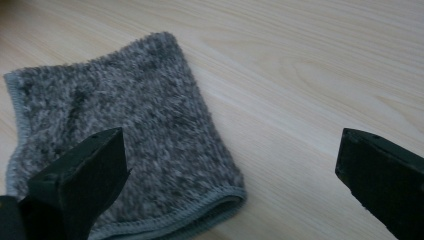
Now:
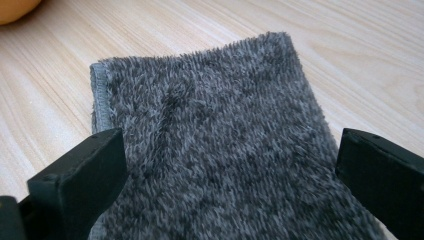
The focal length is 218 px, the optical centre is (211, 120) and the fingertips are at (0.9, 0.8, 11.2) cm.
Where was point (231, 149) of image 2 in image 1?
[123, 121]
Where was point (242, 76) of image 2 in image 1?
[133, 68]
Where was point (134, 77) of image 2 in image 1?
[44, 80]
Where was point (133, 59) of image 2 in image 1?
[43, 67]
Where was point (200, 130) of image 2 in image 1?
[102, 112]
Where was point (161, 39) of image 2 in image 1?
[75, 50]
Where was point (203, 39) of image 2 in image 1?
[109, 45]
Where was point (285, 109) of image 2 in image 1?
[166, 86]
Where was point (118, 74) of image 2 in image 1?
[29, 79]
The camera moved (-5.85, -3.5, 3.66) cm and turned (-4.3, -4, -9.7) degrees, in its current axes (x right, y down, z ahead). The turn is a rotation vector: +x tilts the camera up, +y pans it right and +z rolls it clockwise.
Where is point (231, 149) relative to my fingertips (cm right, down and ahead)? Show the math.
In image 1: (123, 121)
Lens distortion: small
Corrected for the turn = (123, 121) rotated by (4.3, 4, 9.7) degrees = (142, 92)
Disparity in x = 142 - 231 = -89 px
Pixels from centre = 142 - 211 = -69 px
Depth = (focal length * move right - pixels from centre * move ahead) / disparity = (218 * (-5.85) - (-69) * 3.66) / (-89) = (-1275.3 - (-252.54)) / (-89) = -1022.76 / (-89) = 11.5 cm
Right of the camera = (x - centre x) * depth / focal length = (231 - 211) * 11.5 / 218 = 1.1 cm
Down from the camera = (y - centre y) * depth / focal length = (149 - 120) * 11.5 / 218 = 1.5 cm
Offset = (right, down, depth) - fingertips = (1.1, 1.5, 11.5) - (0.9, 0.8, 11.2) = (0.2, 0.7, 0.3) cm
Would the fingertips close on that exact spot? yes
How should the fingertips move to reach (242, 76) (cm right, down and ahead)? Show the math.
In image 1: (133, 68)
Lens distortion: small
Corrected for the turn = (133, 68) rotated by (4.3, 4, 9.7) degrees = (159, 40)
Disparity in x = 159 - 242 = -83 px
Pixels from centre = 159 - 211 = -52 px
Depth = (focal length * move right - pixels from centre * move ahead) / disparity = (218 * (-5.85) - (-52) * 3.66) / (-83) = (-1275.3 - (-190.32)) / (-83) = -1084.98 / (-83) = 13.1 cm
Right of the camera = (x - centre x) * depth / focal length = (242 - 211) * 13.1 / 218 = 1.9 cm
Down from the camera = (y - centre y) * depth / focal length = (76 - 120) * 13.1 / 218 = -2.6 cm
Offset = (right, down, depth) - fingertips = (1.9, -2.6, 13.1) - (0.9, 0.8, 11.2) = (1.0, -3.4, 1.9) cm
Would the fingertips close on that exact spot? no
